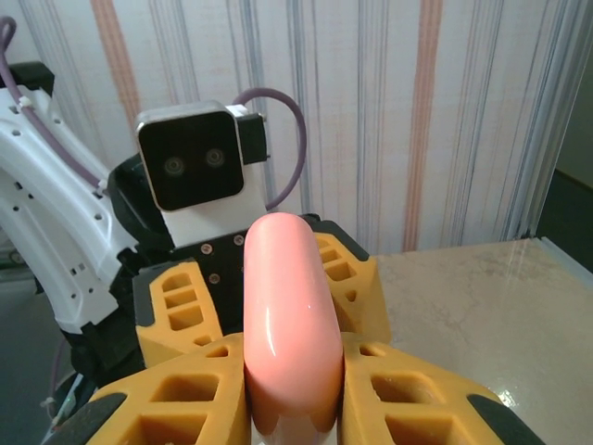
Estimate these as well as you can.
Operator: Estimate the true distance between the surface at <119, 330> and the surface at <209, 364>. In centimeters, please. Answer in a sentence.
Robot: Measured point to point, the surface at <119, 330> and the surface at <209, 364> are 42.3 cm apart.
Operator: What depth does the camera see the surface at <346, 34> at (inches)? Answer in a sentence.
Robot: The surface at <346, 34> has a depth from the camera of 24.0 in.
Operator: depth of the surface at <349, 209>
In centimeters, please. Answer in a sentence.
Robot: The surface at <349, 209> lies at roughly 77.2 cm from the camera.
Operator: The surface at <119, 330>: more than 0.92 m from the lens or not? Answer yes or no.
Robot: No.
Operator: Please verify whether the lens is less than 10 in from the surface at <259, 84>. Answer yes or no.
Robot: No.
